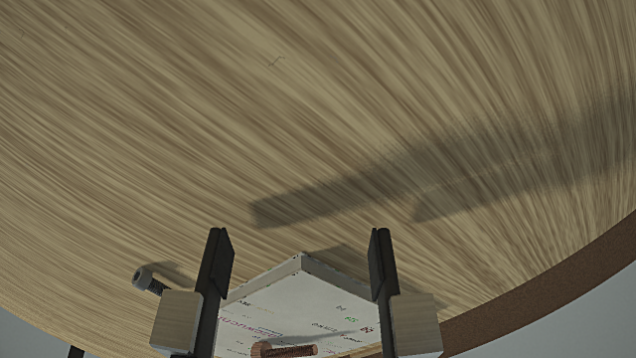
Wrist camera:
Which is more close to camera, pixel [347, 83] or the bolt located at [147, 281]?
pixel [347, 83]

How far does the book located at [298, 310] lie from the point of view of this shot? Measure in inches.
about 7.7 in

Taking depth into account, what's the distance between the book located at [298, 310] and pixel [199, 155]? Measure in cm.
about 12.8 cm

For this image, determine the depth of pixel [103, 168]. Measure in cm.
about 12.4 cm

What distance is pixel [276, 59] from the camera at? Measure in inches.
about 3.7 in

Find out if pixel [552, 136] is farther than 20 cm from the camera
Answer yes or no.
no

